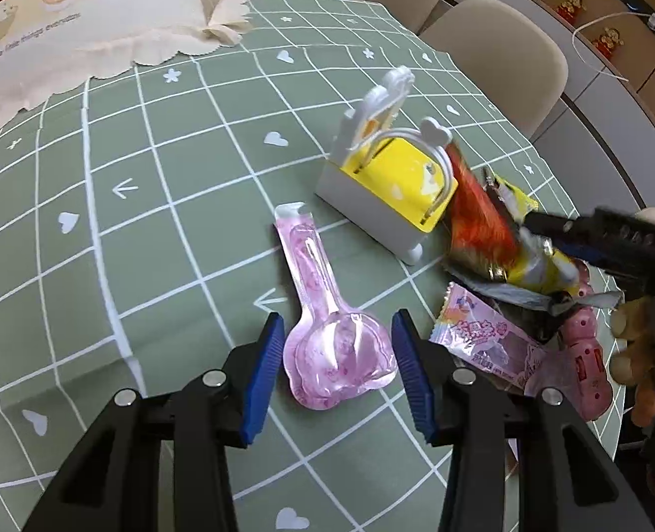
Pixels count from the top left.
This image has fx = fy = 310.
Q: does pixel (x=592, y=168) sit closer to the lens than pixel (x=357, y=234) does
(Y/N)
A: N
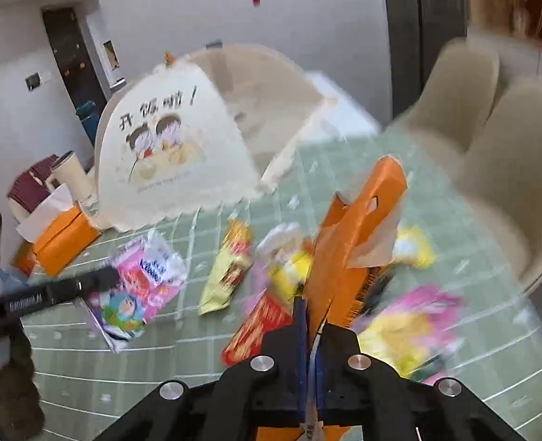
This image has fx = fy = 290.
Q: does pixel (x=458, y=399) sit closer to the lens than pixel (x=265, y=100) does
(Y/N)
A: Y
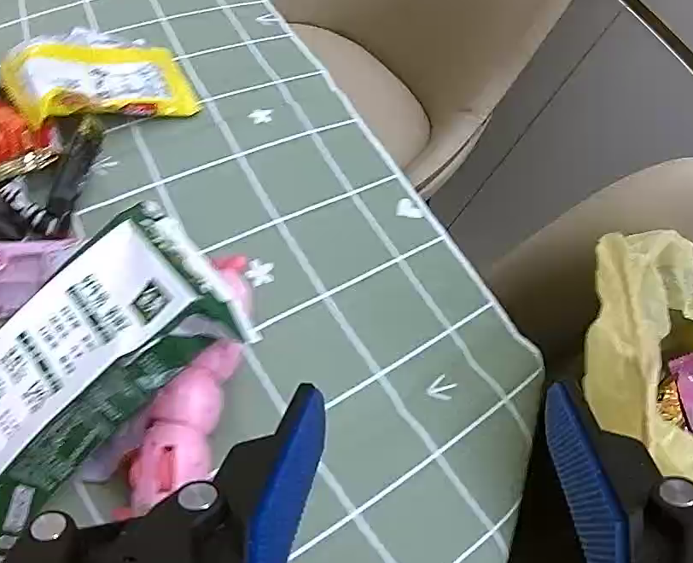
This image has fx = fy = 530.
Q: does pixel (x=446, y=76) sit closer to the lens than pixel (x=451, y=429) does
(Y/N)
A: N
